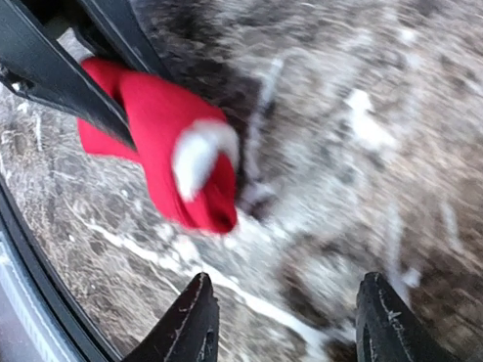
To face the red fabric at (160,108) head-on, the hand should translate 37 millimetres left and 58 millimetres up.
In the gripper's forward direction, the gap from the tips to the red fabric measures 25 millimetres.
